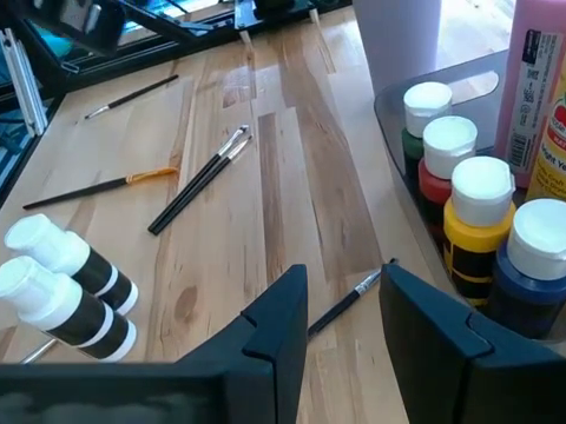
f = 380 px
Prompt: What's the distance from my viewpoint to the white cap at column 451, row 133 (cm)? A rough figure will do. Digits only.
Response: 19

Prompt: 1 cm: is the white cap at column 451, row 133 wider than that?
Response: Yes

